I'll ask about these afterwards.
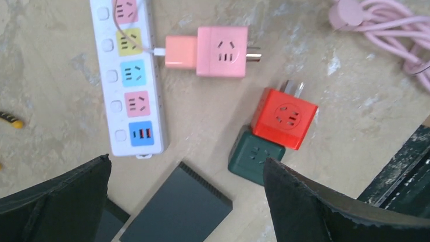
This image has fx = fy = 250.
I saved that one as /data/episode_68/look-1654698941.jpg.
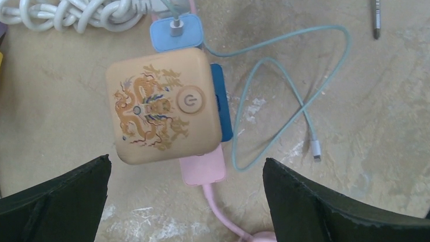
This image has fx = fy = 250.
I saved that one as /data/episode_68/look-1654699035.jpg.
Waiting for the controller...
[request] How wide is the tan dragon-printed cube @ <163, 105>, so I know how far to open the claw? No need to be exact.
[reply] 55 millimetres.
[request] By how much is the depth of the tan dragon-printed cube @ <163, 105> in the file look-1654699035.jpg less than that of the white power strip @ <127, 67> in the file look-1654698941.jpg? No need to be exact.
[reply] 211 millimetres.
